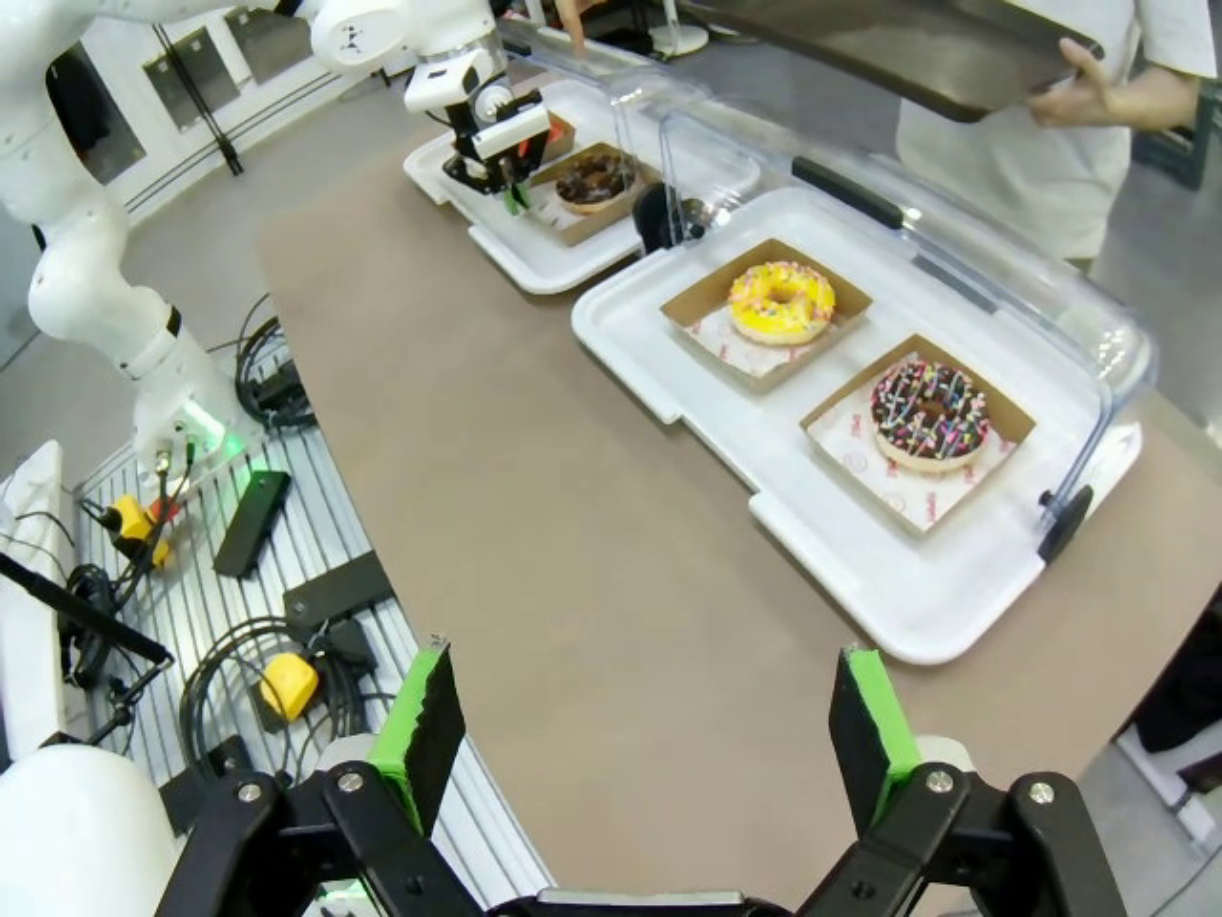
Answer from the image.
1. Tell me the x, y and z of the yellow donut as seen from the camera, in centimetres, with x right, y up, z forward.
[15.1, 15.1, 58.9]
